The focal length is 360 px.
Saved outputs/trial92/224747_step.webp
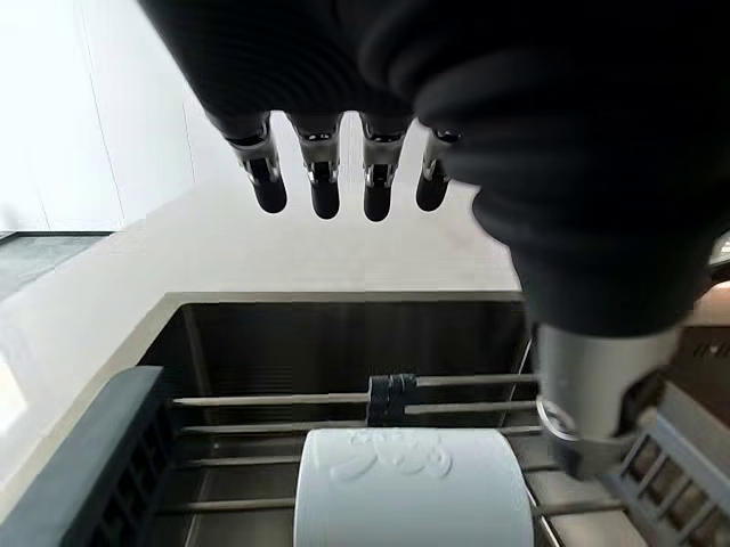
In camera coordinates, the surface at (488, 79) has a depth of 5.2 cm.
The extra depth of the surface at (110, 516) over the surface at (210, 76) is 10.1 cm.
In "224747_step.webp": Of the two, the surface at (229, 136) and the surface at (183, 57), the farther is the surface at (229, 136).
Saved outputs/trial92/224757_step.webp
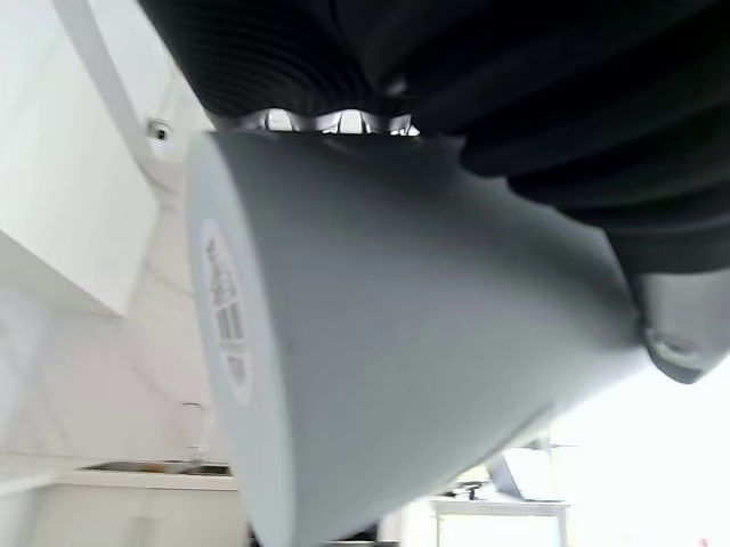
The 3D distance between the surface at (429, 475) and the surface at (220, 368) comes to 6.3 cm.
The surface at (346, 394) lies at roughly 6.9 cm from the camera.
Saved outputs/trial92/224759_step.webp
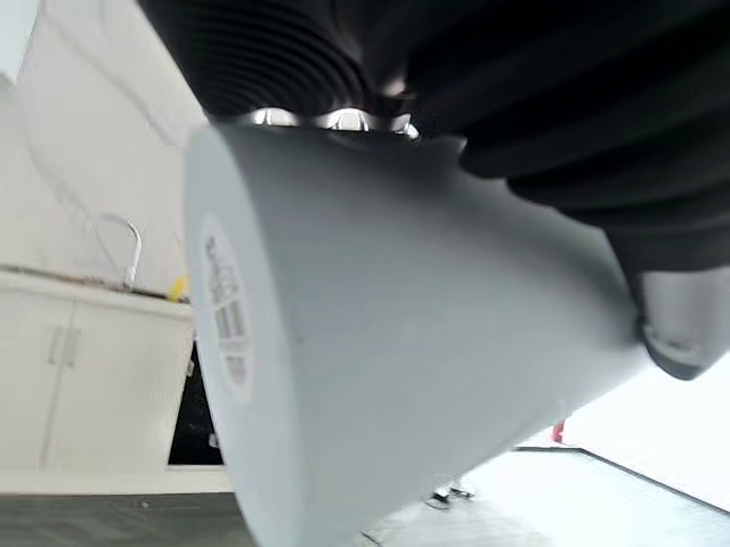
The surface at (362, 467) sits 7.5 cm from the camera.
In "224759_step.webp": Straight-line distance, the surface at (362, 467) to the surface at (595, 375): 6.5 cm.
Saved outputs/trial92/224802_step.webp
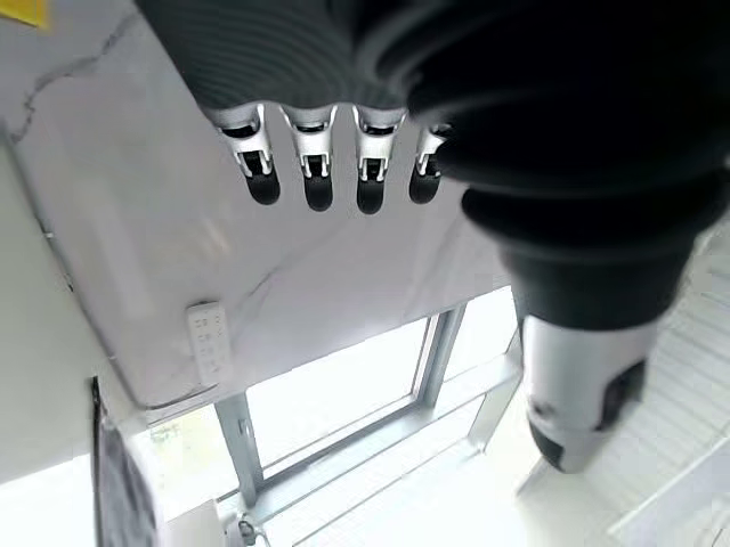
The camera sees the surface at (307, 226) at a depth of 77.0 cm.
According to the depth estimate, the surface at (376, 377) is 192.6 cm from the camera.
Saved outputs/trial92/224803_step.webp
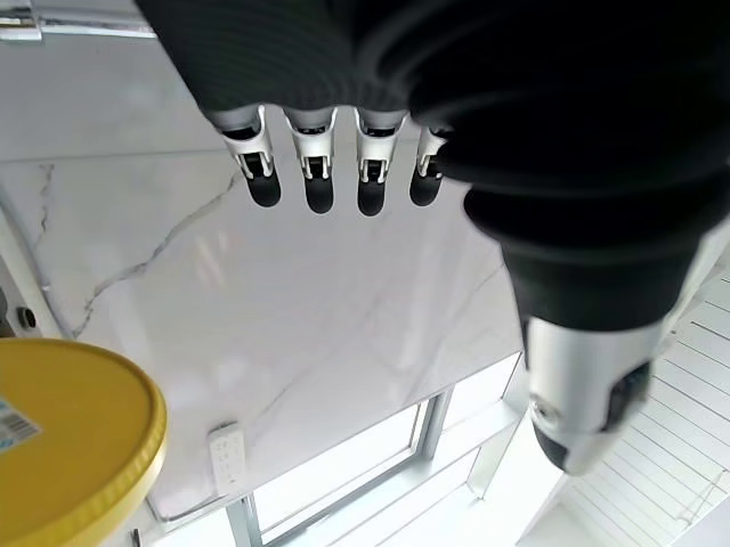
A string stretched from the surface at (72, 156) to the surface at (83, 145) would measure 2.0 cm.
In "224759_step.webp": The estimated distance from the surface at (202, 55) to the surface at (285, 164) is 2.6 cm.
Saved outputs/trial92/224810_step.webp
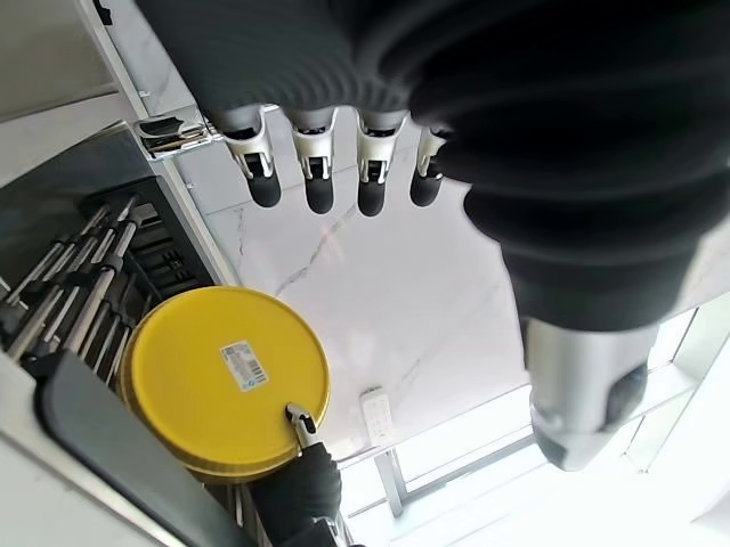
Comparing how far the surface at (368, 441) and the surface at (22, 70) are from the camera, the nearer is the surface at (22, 70).
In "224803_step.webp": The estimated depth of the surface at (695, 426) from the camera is 168.0 cm.
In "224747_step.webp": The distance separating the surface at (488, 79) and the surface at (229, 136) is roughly 9.1 cm.
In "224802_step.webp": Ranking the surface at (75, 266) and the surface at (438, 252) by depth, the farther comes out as the surface at (438, 252).
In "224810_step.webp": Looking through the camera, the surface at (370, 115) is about 11.7 cm away.
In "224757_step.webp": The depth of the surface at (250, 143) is 7.2 cm.
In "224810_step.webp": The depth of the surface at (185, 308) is 35.3 cm.
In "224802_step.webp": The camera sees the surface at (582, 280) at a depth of 6.6 cm.
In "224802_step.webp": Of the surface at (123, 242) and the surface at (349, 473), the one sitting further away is the surface at (349, 473).
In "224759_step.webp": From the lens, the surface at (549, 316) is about 8.4 cm away.
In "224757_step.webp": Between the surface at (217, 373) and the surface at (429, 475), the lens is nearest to the surface at (429, 475).
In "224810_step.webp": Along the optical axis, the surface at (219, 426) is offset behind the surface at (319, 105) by 23.2 cm.
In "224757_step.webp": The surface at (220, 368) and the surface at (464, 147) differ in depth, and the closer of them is the surface at (464, 147).
